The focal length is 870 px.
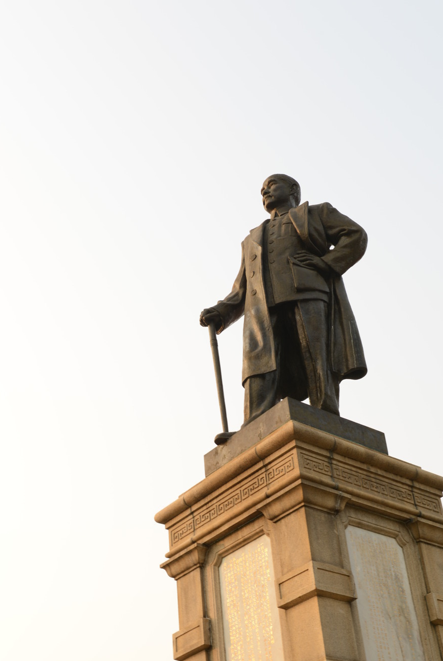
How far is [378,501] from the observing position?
808 centimetres

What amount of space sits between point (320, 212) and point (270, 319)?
142 centimetres

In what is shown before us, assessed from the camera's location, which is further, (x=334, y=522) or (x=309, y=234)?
(x=309, y=234)

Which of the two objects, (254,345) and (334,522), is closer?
(334,522)

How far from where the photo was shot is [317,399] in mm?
8866

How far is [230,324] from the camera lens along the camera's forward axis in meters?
10.2

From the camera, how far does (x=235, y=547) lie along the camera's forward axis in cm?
818

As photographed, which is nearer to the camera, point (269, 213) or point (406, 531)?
point (406, 531)

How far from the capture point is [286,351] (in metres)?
9.50

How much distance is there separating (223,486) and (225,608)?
1.14m

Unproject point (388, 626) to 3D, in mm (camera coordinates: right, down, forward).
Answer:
(1439, 2556, 7456)

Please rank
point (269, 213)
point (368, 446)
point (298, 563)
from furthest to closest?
1. point (269, 213)
2. point (368, 446)
3. point (298, 563)

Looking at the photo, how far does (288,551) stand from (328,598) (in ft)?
1.85

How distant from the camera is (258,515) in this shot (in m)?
8.01

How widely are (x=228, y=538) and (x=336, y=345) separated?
94.2 inches

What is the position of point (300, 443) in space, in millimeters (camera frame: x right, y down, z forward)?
(703, 1008, 7739)

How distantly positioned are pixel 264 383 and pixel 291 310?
0.90 metres

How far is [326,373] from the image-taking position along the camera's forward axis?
29.5ft

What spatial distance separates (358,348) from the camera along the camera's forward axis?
9300mm

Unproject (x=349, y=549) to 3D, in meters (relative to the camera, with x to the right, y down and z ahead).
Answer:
(1.13, 1.93, 7.63)

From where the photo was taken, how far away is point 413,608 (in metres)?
7.81

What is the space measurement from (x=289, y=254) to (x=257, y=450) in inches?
100

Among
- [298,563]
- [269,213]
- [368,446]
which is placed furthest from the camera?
[269,213]
